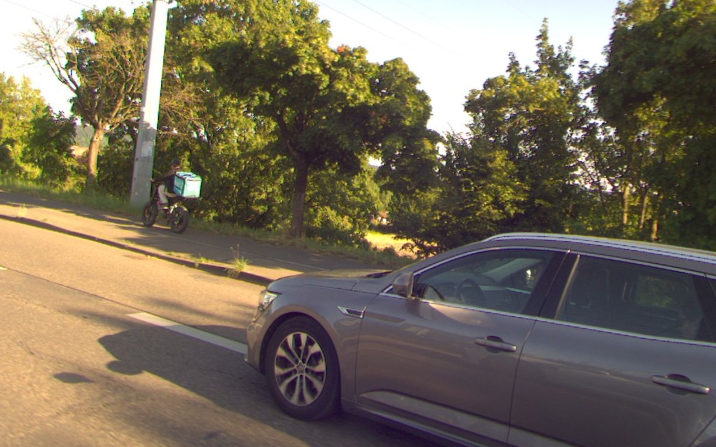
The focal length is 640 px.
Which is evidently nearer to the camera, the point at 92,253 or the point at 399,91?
the point at 92,253

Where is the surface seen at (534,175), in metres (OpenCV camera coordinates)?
(5.29, -1.38, 18.65)

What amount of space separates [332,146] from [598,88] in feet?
19.7

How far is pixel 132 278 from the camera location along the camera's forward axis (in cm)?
913

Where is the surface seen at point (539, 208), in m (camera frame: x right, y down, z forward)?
(4.80, -0.38, 16.46)

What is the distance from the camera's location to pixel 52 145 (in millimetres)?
26471

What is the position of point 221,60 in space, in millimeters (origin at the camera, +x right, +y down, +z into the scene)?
(-2967, -3454, 14166)

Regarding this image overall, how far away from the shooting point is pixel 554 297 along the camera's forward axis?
4.89 meters

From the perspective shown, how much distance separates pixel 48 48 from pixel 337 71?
31.1 ft

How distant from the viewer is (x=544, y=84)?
12.4 metres

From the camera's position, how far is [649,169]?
35.2 ft

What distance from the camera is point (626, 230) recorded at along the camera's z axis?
1266 centimetres

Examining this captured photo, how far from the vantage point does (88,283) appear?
326 inches

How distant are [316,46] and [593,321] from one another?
10.2 metres

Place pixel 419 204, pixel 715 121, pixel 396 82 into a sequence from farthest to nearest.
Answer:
pixel 419 204
pixel 396 82
pixel 715 121

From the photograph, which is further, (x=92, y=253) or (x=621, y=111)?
(x=92, y=253)

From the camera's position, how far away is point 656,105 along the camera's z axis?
37.0 feet

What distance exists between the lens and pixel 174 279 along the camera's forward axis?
9.53 metres

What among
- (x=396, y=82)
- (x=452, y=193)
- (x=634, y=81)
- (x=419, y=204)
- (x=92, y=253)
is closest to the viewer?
(x=634, y=81)

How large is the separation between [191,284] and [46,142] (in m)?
20.4

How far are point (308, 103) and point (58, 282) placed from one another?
7.12m

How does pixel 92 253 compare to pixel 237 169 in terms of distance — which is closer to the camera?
pixel 92 253

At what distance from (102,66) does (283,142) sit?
1173 centimetres
